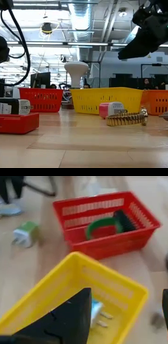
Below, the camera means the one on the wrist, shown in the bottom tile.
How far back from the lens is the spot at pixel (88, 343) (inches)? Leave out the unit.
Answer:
9.3
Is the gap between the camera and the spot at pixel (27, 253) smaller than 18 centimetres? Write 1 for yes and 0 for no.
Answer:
0
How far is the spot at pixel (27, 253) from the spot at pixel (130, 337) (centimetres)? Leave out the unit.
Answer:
21.1
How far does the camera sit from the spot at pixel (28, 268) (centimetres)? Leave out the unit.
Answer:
32.1
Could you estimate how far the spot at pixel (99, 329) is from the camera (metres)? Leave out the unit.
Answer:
0.248
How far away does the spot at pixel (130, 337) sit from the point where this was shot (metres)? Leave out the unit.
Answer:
0.242
